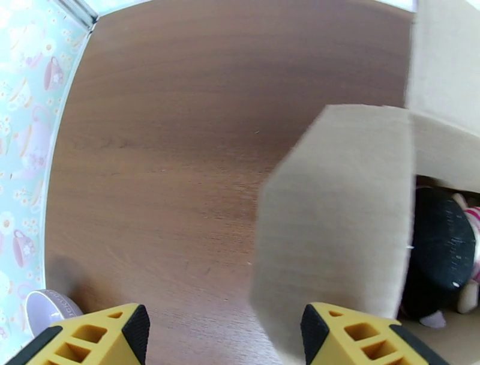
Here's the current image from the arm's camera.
Camera view: the purple bowl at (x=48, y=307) left or right of the gripper?
Answer: left
find the forward offset of the purple bowl from the fingertips along the tool axis
Use m.
Answer: approximately 0.095 m
Q: Based on the wrist camera image, which vertical direction must the end effector shift to point directly at the purple bowl?
Answer: down
